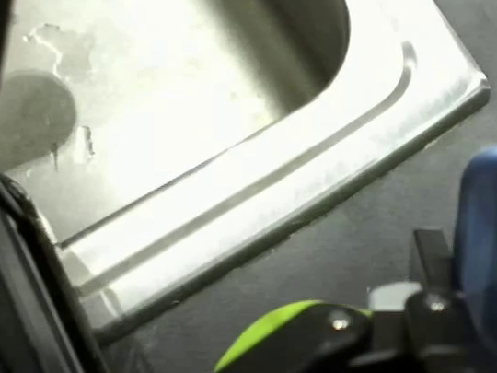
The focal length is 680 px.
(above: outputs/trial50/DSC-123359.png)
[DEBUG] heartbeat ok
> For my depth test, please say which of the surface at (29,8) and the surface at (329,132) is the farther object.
the surface at (29,8)
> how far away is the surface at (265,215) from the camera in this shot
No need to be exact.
around 287 mm
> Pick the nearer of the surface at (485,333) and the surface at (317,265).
the surface at (485,333)
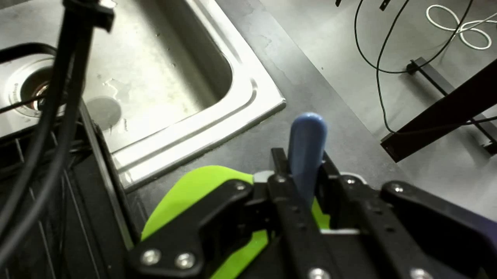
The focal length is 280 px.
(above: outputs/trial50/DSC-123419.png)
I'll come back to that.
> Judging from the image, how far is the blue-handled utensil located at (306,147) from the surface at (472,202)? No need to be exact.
around 1517 mm
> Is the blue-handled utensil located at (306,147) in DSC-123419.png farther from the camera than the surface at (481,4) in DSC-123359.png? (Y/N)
N
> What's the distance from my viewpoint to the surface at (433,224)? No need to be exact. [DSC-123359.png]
around 282 mm
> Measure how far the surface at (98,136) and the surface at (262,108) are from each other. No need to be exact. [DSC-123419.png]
around 168 mm
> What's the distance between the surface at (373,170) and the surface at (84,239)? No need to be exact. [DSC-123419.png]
around 284 mm
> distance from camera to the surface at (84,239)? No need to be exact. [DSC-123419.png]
around 233 mm
